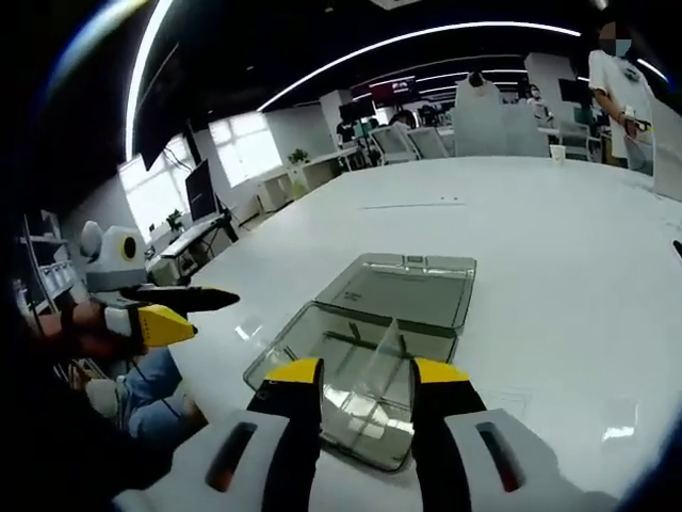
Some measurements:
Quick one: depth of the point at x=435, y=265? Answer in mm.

The camera is 270 millimetres from the point at x=435, y=265.

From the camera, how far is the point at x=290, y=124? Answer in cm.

Estimated at 503.2 centimetres.

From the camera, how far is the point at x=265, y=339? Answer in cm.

28.1 centimetres.

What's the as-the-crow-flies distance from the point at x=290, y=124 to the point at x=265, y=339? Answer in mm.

6293 millimetres or so.

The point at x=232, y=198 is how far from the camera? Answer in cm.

427.1 centimetres from the camera.

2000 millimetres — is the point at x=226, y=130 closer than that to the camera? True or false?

False

